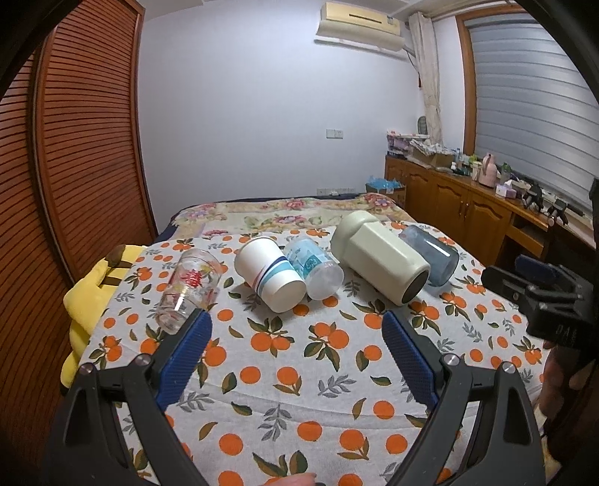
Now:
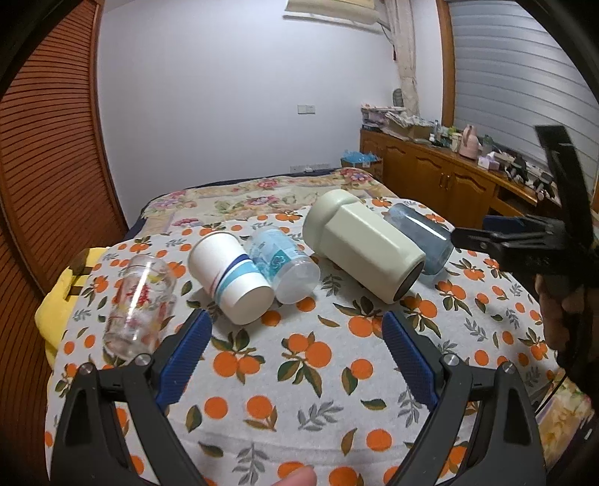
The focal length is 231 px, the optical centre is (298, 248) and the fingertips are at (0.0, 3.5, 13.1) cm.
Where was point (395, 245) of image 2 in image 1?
[404, 255]
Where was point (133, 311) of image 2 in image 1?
[186, 292]
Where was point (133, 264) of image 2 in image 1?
[187, 256]
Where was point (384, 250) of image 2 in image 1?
[395, 259]
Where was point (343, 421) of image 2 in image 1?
[355, 392]
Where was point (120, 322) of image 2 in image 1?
[174, 299]
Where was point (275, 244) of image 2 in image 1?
[309, 250]
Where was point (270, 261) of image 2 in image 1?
[305, 263]
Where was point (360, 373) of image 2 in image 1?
[371, 355]
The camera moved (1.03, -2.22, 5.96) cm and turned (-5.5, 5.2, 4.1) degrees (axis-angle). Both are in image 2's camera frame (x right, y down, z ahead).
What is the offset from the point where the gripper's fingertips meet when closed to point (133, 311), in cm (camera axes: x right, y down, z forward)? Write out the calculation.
In image 1: (186, 292)
Lens distortion: too large to triangulate
Estimated depth ≈ 16.6 cm
Right of the camera ≈ -15.2 cm
Down from the camera ≈ 5.8 cm
Offset = (right, down, depth) - fingertips = (-15.2, 5.8, 16.6) - (0.0, 3.5, 13.1) = (-15.2, 2.3, 3.5) cm
Between the fingers? no
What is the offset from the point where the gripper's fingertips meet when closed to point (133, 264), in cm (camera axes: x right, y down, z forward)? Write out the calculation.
In image 1: (187, 256)
Lens distortion: too large to triangulate
Estimated depth ≈ 20.4 cm
Right of the camera ≈ -17.9 cm
Down from the camera ≈ 1.7 cm
Offset = (right, down, depth) - fingertips = (-17.9, 1.7, 20.4) - (0.0, 3.5, 13.1) = (-17.9, -1.8, 7.3) cm
Between the fingers? no
